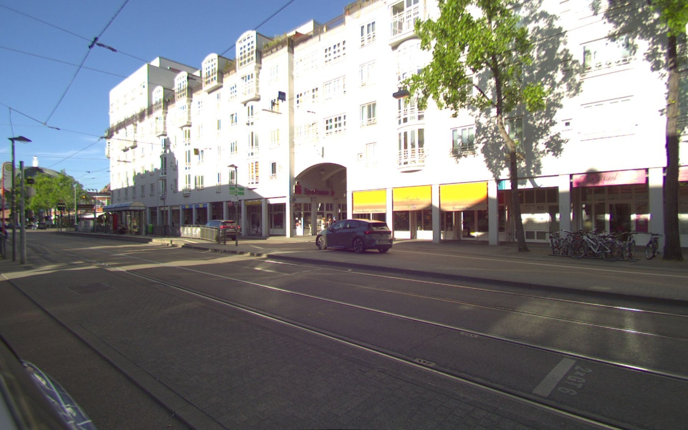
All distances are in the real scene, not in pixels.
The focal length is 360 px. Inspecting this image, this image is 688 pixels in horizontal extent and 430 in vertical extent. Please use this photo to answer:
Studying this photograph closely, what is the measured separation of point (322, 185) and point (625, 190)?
2202 centimetres

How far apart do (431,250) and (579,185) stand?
7.40 m

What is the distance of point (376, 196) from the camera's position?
2424cm

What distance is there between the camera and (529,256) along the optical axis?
15035 millimetres

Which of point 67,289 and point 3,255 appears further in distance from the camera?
point 3,255

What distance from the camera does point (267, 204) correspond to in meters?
32.3

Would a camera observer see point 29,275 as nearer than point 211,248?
Yes

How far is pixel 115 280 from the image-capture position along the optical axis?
28.7 feet

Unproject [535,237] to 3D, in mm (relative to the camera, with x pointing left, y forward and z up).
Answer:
(-11263, 20456, -1291)

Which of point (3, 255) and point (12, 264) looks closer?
point (12, 264)

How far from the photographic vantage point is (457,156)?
2040 centimetres

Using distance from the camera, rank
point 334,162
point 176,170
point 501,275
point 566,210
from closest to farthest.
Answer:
point 501,275
point 566,210
point 334,162
point 176,170

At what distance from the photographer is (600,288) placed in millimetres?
7097

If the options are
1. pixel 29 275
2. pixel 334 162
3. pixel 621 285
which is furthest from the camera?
pixel 334 162

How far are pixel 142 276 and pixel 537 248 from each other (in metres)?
16.9

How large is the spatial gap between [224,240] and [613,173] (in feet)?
65.9

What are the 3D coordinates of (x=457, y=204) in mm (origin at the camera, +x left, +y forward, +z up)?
(-6798, 20433, 520)

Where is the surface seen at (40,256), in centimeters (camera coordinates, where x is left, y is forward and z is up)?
(1297, 1556, -179)

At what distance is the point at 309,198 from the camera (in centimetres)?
3178

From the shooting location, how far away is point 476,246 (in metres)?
19.3

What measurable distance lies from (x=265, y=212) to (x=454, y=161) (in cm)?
1806

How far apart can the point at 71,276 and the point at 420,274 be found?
9330 mm

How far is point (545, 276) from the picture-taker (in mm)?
8878
